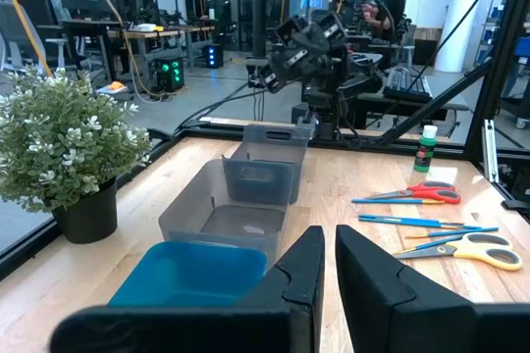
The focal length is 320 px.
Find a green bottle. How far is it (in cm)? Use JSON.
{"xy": [427, 141], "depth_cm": 66.2}
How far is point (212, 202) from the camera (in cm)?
51.7
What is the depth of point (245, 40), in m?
4.850
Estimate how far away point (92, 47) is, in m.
3.742
